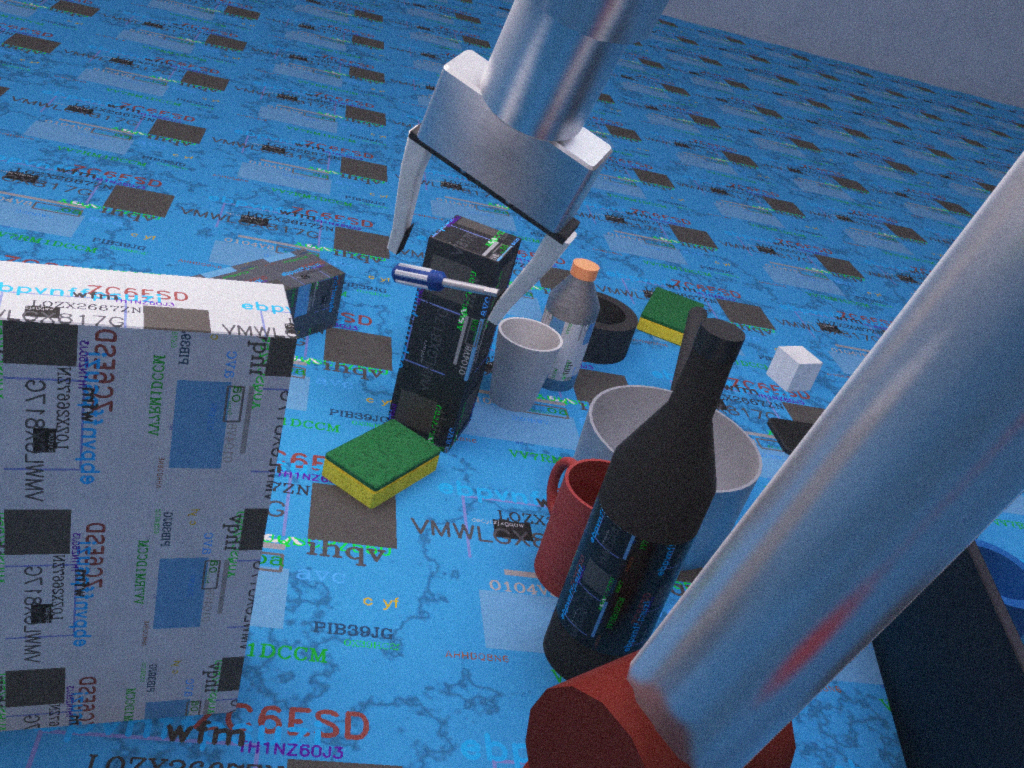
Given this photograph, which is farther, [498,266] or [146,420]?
[498,266]

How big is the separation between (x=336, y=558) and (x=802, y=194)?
5.412ft

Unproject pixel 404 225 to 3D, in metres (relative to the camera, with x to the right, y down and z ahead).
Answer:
(-0.073, -0.107, 0.660)

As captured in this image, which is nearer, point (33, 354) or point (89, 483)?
point (33, 354)

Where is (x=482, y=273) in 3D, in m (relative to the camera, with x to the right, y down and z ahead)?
(-0.026, -0.098, 0.868)

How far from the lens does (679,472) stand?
65.2 centimetres

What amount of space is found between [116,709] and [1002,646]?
1.833 feet

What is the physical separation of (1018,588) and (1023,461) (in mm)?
693

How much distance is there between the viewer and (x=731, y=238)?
1757 millimetres

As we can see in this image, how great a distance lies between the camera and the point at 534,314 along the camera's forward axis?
50.49 inches

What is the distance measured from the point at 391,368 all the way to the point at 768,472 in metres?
0.436

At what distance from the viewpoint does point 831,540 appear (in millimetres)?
413

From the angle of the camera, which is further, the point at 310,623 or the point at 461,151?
the point at 310,623

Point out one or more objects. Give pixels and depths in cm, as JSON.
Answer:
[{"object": "cube", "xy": [794, 368], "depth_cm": 126.4}, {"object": "box", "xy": [451, 331], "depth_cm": 90.2}]

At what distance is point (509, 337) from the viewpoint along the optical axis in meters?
1.071

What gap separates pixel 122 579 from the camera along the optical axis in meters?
0.558

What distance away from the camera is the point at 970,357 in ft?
1.165

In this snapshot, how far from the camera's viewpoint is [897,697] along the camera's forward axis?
79.8 cm
